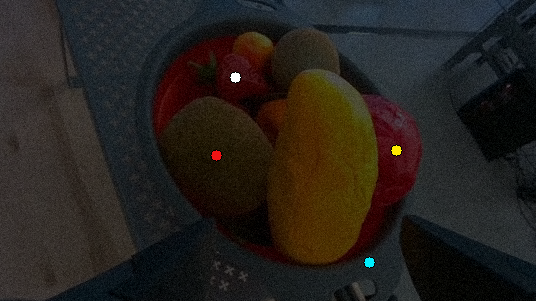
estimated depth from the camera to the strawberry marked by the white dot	22.2 centimeters
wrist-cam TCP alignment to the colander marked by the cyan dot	3.9 centimeters to the right; 6.1 centimeters down
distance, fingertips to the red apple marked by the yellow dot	10.8 centimeters
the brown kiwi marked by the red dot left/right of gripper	left
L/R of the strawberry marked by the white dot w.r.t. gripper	left
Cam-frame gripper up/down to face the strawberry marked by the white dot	up
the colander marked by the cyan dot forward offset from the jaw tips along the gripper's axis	7.0 centimeters
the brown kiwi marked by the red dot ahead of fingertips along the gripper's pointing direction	7.0 centimeters
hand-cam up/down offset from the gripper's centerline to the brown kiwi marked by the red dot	0.6 centimeters up
